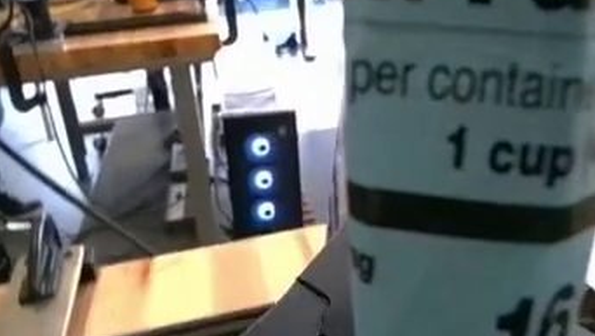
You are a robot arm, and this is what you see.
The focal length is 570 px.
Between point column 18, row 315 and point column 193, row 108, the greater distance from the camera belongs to point column 193, row 108.
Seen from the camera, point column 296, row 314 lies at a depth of 6.7 centimetres.
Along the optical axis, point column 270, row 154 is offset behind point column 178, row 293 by 196.1 centimetres.
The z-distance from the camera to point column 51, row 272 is 46.7 centimetres.
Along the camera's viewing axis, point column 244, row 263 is 49.4 centimetres out.
